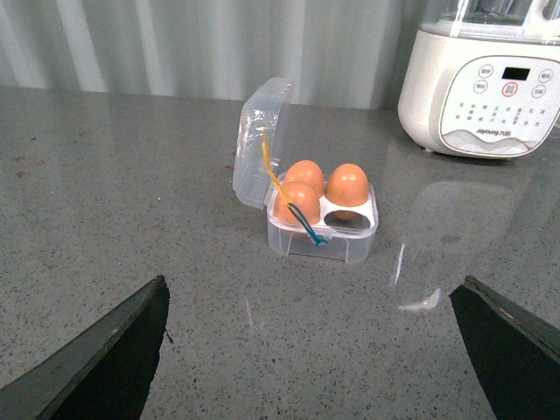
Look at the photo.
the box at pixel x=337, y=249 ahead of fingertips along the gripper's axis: 17.1 centimeters.
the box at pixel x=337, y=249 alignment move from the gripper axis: 4.2 centimeters to the right / 10.9 centimeters down.
